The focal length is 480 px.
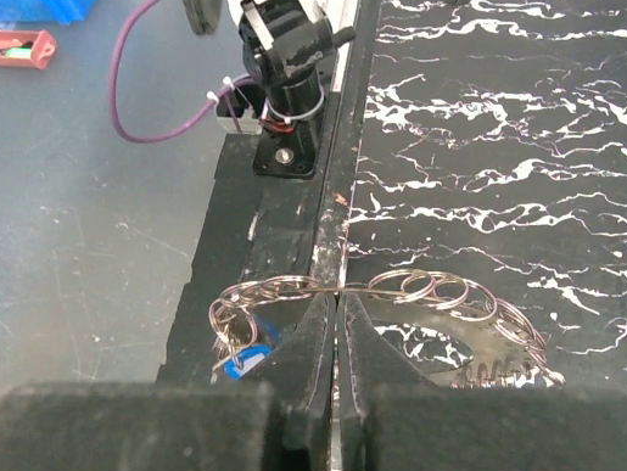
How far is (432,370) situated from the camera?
407 mm

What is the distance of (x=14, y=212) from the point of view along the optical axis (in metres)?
0.56

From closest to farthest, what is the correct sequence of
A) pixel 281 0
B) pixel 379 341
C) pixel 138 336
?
1. pixel 379 341
2. pixel 281 0
3. pixel 138 336

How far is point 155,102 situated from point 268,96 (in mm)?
174

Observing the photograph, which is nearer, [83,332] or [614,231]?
[614,231]

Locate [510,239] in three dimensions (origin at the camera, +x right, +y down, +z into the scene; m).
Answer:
(0.191, 0.004, 0.450)

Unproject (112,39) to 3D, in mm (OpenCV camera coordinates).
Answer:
(-279, -273, 681)

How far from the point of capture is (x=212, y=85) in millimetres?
607

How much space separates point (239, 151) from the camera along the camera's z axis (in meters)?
0.55

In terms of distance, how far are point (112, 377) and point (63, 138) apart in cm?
32.1

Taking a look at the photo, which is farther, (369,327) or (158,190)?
(158,190)

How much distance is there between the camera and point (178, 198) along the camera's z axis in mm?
533

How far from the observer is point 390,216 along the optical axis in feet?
1.58

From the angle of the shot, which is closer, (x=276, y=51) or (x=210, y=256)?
(x=276, y=51)

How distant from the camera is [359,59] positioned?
592mm

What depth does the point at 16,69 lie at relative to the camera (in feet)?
2.24

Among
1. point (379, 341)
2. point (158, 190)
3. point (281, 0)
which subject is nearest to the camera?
point (379, 341)

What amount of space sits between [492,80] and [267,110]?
265mm

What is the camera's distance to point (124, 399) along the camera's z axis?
1.31 inches

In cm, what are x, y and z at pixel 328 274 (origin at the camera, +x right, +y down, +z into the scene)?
(1.5, 3.8, 46.8)

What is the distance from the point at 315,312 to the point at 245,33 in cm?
39.6

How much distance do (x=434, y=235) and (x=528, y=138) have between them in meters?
0.16

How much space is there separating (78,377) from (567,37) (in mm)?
654
